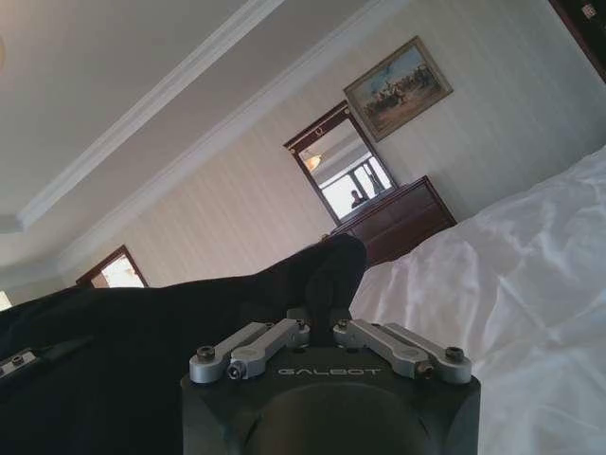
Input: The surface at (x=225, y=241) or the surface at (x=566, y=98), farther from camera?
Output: surface at (x=225, y=241)
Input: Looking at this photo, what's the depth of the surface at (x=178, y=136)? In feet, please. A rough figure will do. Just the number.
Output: 12
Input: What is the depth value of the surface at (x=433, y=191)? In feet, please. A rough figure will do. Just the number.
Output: 10
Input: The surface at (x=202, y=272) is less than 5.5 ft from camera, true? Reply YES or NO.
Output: NO.
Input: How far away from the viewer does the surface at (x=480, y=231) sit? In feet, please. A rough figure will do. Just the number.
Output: 4
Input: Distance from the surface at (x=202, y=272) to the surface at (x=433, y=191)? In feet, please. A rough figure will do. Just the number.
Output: 8
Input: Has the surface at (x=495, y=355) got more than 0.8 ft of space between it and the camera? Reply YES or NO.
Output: YES.
